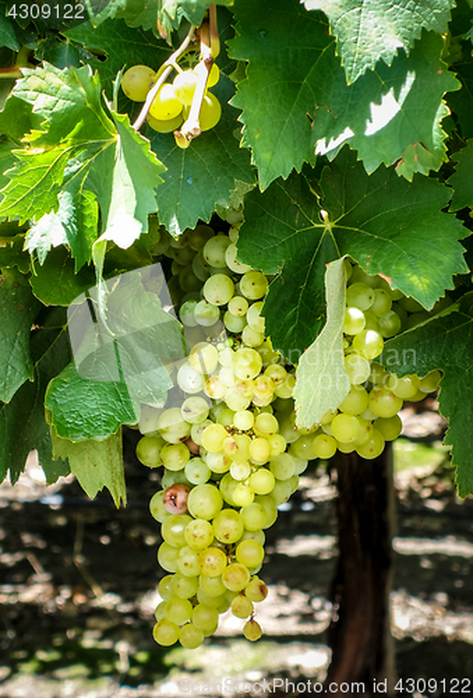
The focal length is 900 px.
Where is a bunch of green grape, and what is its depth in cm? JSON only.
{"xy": [250, 429], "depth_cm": 53.2}
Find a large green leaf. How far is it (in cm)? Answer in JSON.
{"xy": [352, 231], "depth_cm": 49.7}
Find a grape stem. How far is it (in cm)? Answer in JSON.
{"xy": [200, 87], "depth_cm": 42.0}
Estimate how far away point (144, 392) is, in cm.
48.8
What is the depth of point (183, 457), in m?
0.541
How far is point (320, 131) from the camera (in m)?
0.450
